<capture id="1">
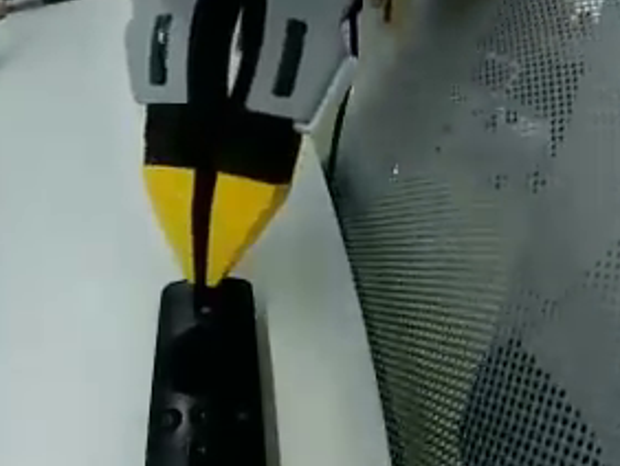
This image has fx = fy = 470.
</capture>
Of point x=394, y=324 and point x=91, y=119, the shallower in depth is point x=394, y=324.
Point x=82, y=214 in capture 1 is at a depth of 0.236 meters.
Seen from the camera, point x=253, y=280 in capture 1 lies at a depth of 0.204 meters.
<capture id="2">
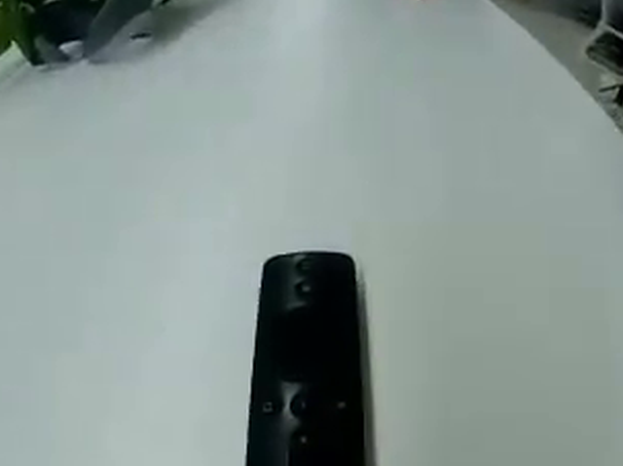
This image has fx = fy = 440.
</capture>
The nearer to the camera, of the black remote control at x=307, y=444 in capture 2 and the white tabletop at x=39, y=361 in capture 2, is the black remote control.
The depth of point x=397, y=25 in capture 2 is 0.446 meters.
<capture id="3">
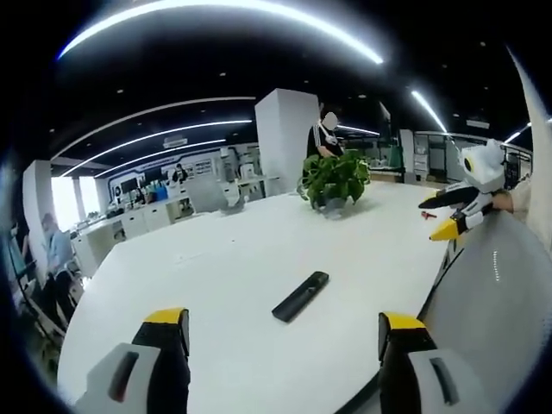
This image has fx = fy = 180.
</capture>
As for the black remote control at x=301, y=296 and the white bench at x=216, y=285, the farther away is the white bench.
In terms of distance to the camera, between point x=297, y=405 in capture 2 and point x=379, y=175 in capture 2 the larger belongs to point x=379, y=175 in capture 2.
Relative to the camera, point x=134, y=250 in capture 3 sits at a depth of 0.647 meters.
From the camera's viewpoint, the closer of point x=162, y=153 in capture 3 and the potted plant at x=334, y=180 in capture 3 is the potted plant at x=334, y=180 in capture 3.
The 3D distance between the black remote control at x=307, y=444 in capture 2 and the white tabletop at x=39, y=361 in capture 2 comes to 0.127 meters.
